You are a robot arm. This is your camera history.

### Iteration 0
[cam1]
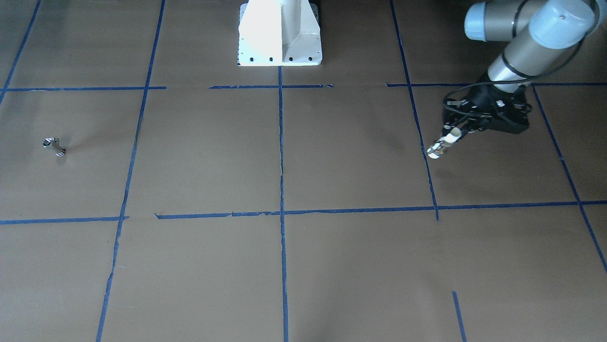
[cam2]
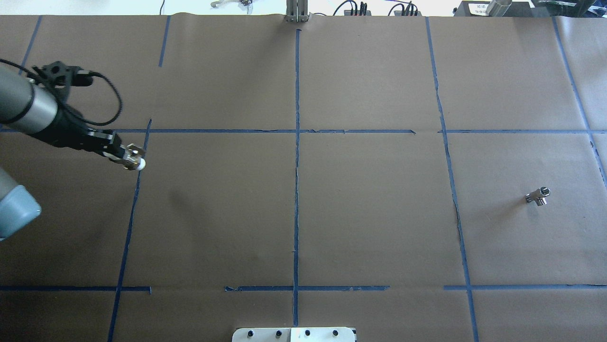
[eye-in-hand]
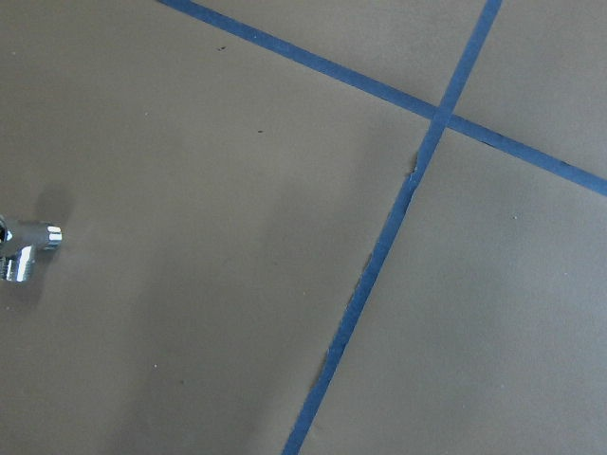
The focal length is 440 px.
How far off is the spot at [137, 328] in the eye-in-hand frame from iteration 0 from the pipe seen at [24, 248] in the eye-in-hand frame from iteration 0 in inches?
3.4

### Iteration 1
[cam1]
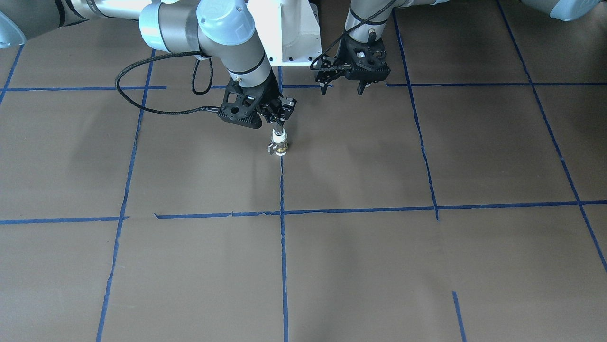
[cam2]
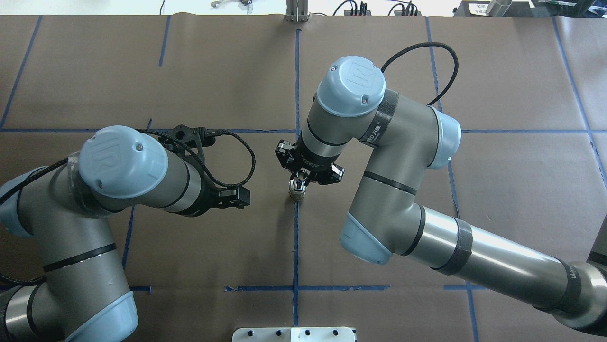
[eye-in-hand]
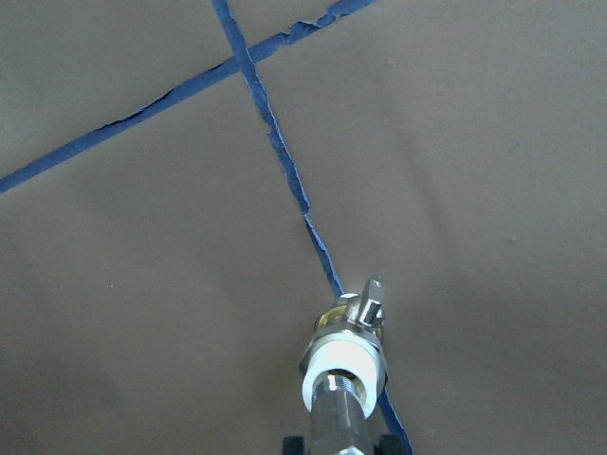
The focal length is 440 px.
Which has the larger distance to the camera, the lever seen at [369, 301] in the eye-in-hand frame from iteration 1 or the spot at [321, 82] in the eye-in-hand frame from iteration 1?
spot at [321, 82] in the eye-in-hand frame from iteration 1
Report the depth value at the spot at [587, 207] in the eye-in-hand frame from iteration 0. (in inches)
11.6
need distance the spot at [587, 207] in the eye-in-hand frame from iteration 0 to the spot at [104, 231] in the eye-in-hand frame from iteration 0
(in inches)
12.9
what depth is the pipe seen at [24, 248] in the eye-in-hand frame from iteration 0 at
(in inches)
10.5
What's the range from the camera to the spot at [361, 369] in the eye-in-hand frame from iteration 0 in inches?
11.5
